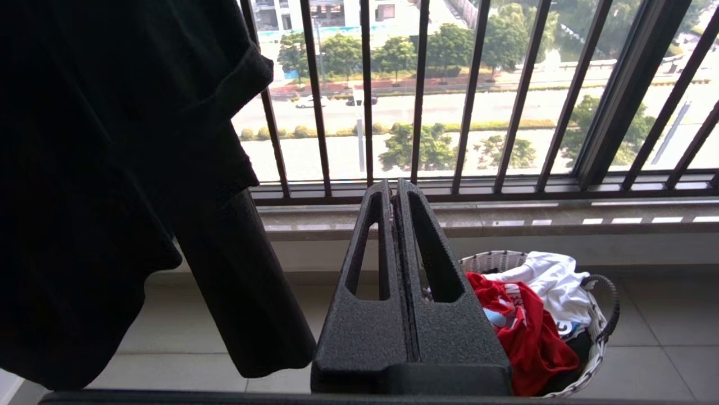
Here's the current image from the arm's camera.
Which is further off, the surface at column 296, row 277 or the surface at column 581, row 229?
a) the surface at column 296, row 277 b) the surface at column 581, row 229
a) the surface at column 296, row 277

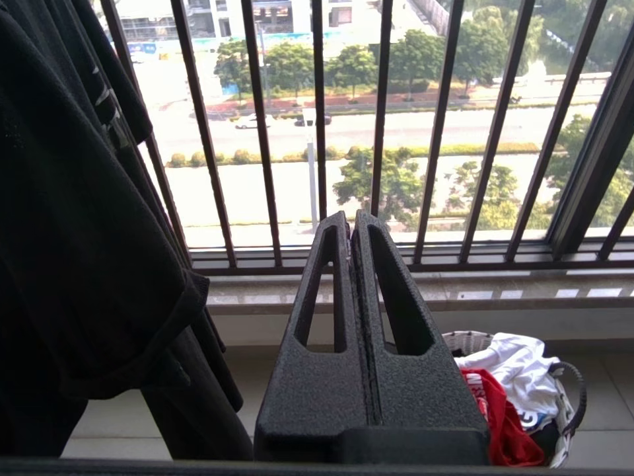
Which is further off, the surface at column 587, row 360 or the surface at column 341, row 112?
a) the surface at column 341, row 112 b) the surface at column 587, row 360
b) the surface at column 587, row 360

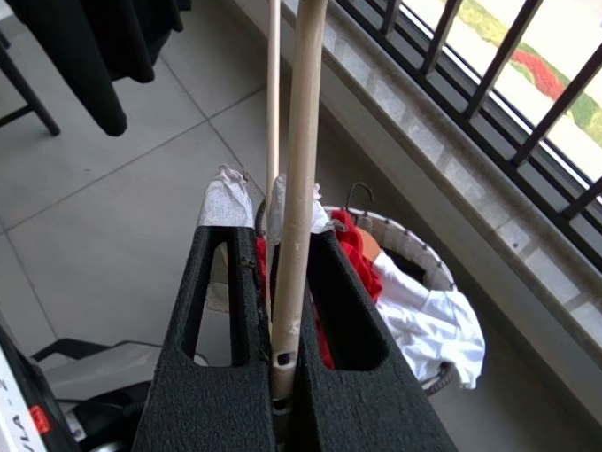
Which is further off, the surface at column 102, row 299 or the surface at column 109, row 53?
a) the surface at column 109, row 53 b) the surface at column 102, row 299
b) the surface at column 102, row 299

